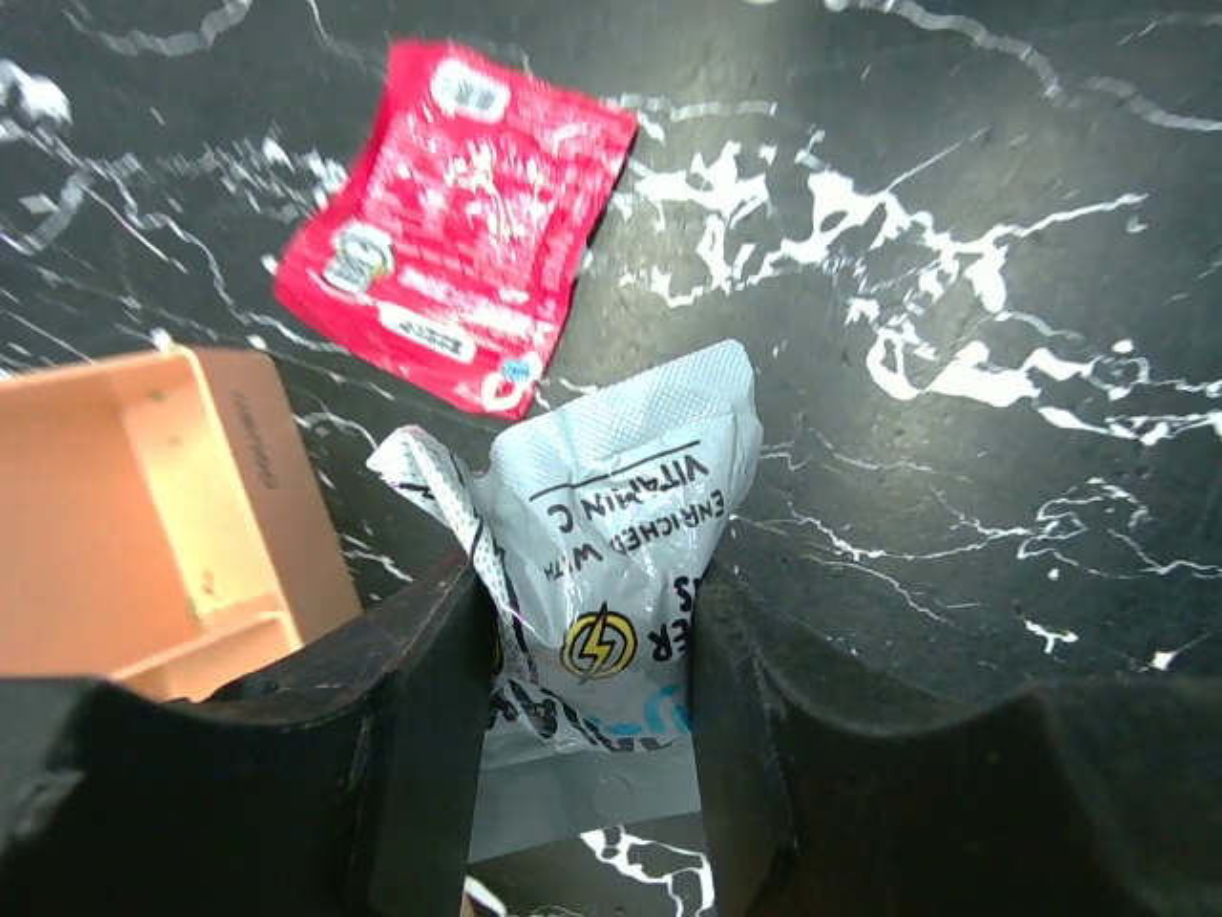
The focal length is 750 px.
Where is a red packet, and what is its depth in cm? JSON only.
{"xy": [434, 268], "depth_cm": 23.9}
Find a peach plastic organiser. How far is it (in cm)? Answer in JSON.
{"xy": [172, 562], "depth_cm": 26.5}
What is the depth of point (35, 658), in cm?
20.4
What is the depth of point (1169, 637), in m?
0.230
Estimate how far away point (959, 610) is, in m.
0.237
